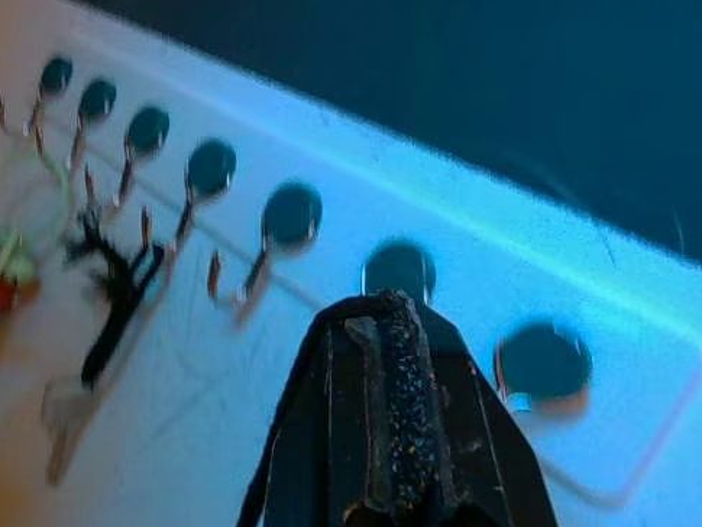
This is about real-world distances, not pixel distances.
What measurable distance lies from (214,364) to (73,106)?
151mm

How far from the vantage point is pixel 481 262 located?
0.493ft

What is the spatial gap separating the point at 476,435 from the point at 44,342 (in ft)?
0.717

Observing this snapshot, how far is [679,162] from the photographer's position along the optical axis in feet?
0.443

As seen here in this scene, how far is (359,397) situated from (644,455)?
80 millimetres

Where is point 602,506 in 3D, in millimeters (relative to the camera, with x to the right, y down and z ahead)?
(53, 51, 128)

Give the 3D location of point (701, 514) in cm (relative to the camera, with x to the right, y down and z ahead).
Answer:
(6.9, 4.9, 12.0)

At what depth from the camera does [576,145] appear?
0.482 feet

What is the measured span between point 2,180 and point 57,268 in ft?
0.241

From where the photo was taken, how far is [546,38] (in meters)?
0.156

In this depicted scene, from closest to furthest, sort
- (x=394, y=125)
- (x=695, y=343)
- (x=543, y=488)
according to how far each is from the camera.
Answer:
(x=543, y=488)
(x=695, y=343)
(x=394, y=125)

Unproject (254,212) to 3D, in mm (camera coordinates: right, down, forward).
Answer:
(-32, -17, 189)

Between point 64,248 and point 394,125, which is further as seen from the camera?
point 64,248

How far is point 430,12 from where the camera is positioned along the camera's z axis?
0.576ft

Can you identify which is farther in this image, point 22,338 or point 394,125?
point 22,338

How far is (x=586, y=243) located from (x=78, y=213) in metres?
0.199

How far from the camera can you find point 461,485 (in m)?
0.068

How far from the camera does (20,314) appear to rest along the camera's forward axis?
0.822 feet

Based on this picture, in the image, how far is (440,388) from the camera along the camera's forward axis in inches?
3.14

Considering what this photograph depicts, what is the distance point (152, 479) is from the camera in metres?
0.196

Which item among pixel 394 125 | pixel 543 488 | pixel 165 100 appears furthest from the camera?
pixel 165 100

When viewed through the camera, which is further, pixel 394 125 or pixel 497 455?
pixel 394 125

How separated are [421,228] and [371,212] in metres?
0.017
